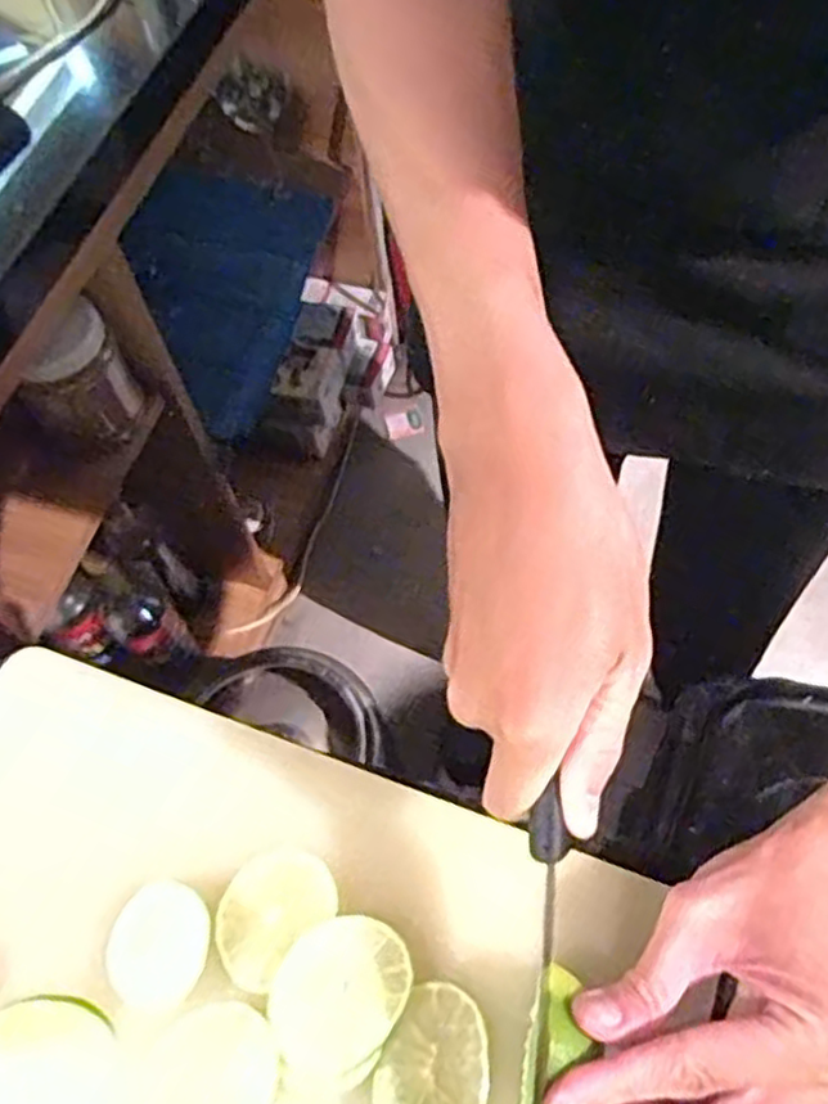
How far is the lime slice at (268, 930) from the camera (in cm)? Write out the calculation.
Endpoints: (322, 860), (223, 971)
Actual size ≈ 6.0 cm
Size in pixels = √((322 − 223)² + (971 − 860)²) = 149 px
Focal length ≈ 860 px
Depth = focal length × actual size ÷ size in pixels = 860 × 6.0 ÷ 149 = 34.6 cm
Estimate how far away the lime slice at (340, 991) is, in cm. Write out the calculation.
Endpoints: (341, 915), (341, 1090)
Actual size ≈ 6.7 cm
Size in pixels = 1090 − 915 = 175 px
Depth = focal length × actual size ÷ size in pixels = 860 × 6.7 ÷ 175 = 32.9 cm
